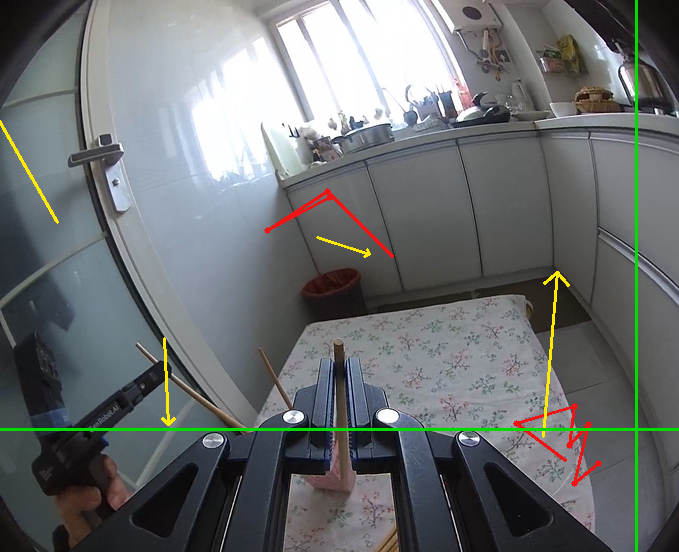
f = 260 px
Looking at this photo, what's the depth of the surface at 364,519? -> 27.3 cm
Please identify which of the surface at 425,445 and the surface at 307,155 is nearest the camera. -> the surface at 425,445
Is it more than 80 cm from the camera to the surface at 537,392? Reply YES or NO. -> NO
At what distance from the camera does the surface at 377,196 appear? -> 105.2 cm
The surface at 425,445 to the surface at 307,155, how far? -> 160.7 cm
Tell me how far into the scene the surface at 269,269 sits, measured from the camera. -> 96.0 cm
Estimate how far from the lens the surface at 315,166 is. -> 103.8 cm
